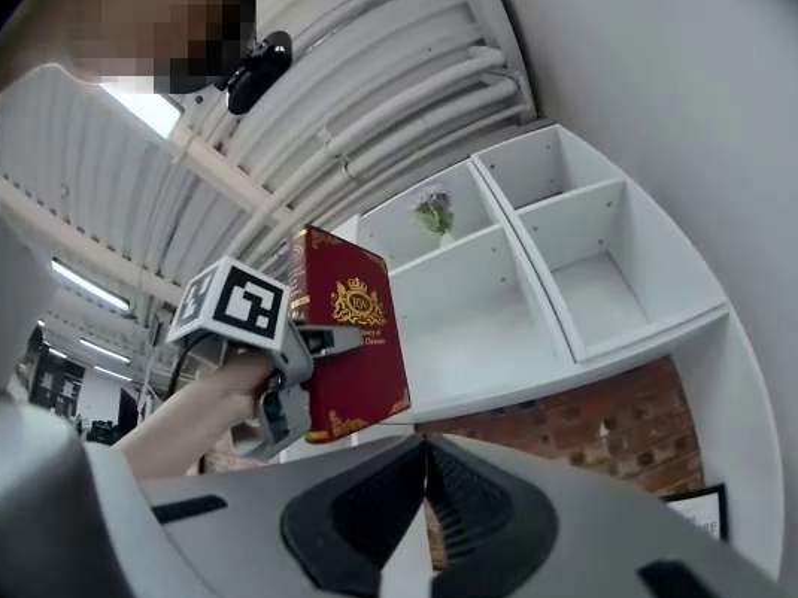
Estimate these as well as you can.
Query: the small plant, width
(in centimeters) A rough figure will do.
Result: 11
Query: Guess how far the book is from the lens. (in centimeters) A rough figure will do.
Result: 27
Query: What's the 3D distance the book at 357,389 to the small plant at 434,203 in centimeters? A rough figure will do.
Result: 55
